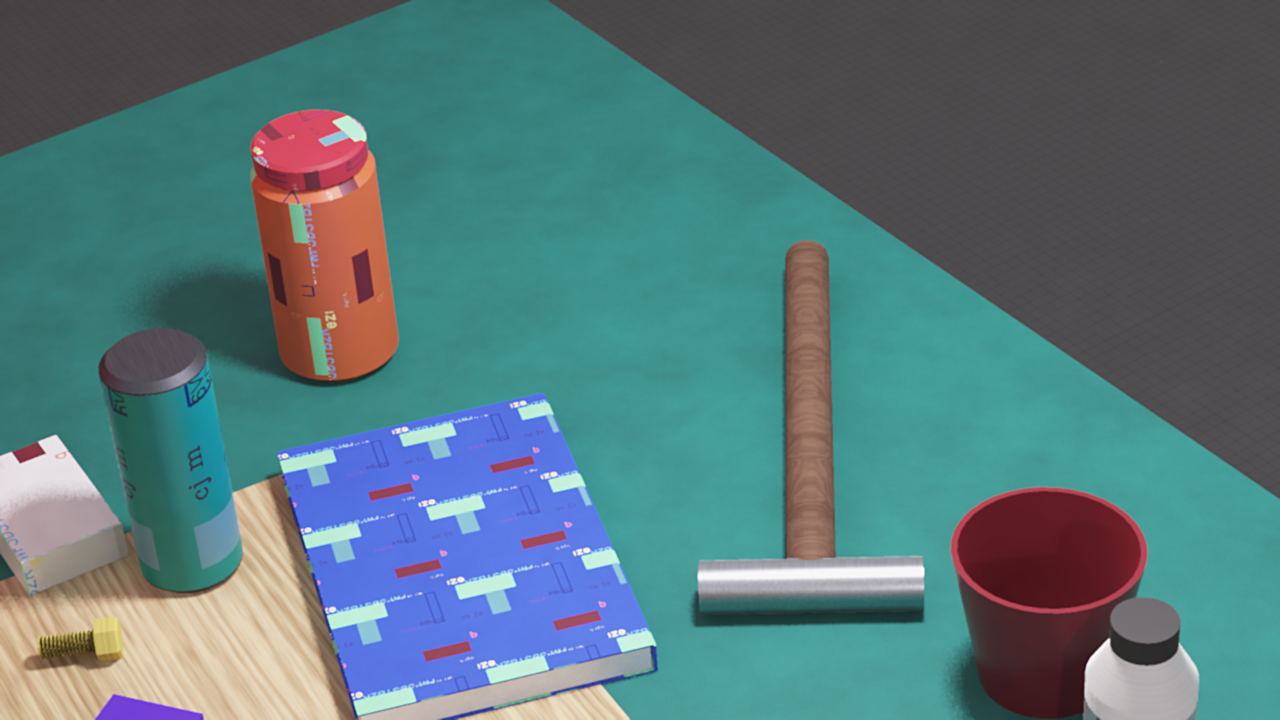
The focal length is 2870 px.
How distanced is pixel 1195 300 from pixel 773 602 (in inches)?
69.31

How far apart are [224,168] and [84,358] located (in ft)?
0.668

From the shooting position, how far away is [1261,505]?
1468mm

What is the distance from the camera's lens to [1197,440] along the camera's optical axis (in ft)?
9.466

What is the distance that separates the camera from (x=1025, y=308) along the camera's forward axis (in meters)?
3.085

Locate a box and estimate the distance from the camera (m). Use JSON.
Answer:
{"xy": [53, 518], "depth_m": 1.482}

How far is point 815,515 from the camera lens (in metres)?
1.444

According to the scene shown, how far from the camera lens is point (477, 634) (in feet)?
4.587

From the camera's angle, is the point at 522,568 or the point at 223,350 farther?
the point at 223,350

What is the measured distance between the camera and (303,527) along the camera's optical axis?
4.831 ft

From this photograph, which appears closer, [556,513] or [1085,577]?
[1085,577]

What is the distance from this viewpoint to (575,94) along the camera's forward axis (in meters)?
1.837

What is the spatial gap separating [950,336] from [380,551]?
356 mm

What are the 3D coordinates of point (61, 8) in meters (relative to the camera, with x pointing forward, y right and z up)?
(3.754, -0.755, 0.459)

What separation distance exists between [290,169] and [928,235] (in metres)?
1.765

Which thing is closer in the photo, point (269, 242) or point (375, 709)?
point (375, 709)

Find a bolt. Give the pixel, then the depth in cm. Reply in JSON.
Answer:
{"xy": [86, 641], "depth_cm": 141.8}

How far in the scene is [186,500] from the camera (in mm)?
1424

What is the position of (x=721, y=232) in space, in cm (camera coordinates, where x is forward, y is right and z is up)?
(170.0, 4.8, 7.5)
